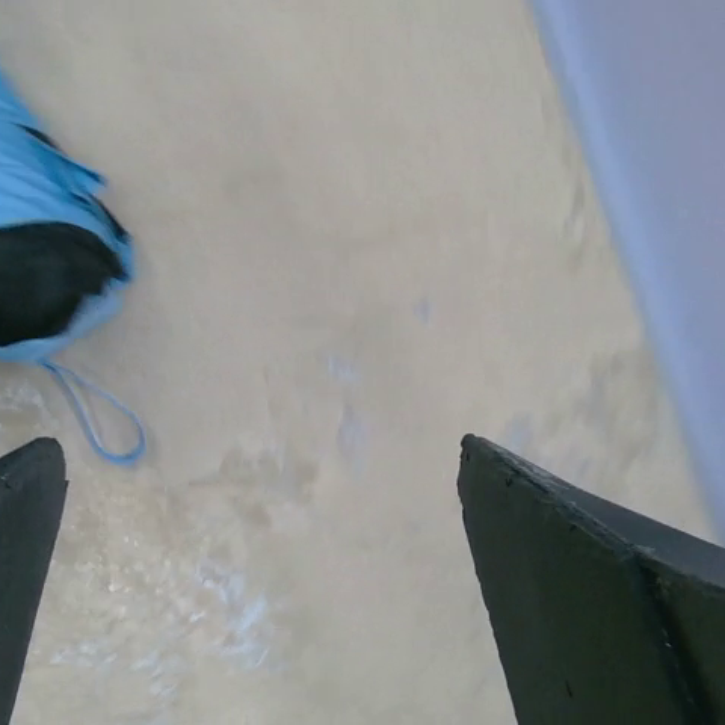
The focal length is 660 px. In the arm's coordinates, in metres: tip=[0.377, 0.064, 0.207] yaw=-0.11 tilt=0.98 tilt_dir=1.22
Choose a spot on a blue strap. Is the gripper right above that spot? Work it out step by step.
Blue strap: at (124, 459)
Where the gripper would land: (129, 469)
Error right in the picture ≈ -0.004 m
Error up in the picture ≈ 0.005 m
Picture right, in the arm's axes = (cos(yaw), sin(yaw)) = (cos(-0.11), sin(-0.11)) = (0.994, -0.110)
Picture up, in the arm's axes = (-sin(yaw), cos(yaw)) = (0.110, 0.994)
Move = error right * picture right + error up * picture up = -0.004 * (0.994, -0.110) + 0.005 * (0.110, 0.994) = (-0.003, 0.005) m
New position = tip + move = (0.377, 0.064) + (-0.003, 0.005) = (0.374, 0.069) m
Length of the move = sqrt((-0.003)^2 + 0.005^2) = 0.006 m
Lined up (within 0.02 m)? 0.006 < 0.02, so yes
